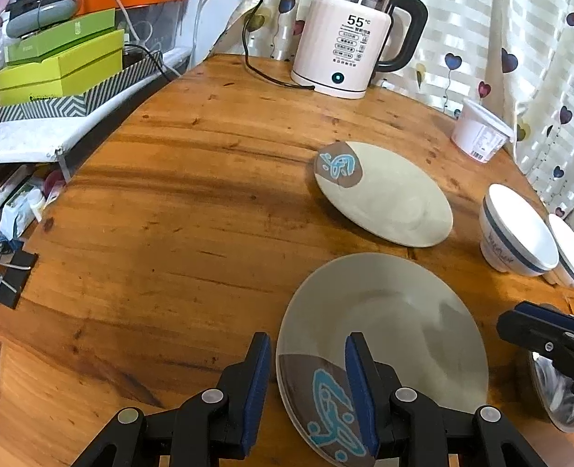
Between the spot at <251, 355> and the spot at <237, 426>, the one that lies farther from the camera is the spot at <251, 355>.
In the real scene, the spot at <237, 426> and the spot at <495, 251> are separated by 27.3 cm, point to point.
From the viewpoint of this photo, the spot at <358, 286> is 18.6 cm away.
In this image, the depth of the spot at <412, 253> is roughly 24.0 cm.
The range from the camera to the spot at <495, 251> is 22.5 cm.
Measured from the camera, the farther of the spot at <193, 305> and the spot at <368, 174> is the spot at <368, 174>.
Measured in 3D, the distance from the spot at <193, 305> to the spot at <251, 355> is 8.9 cm.
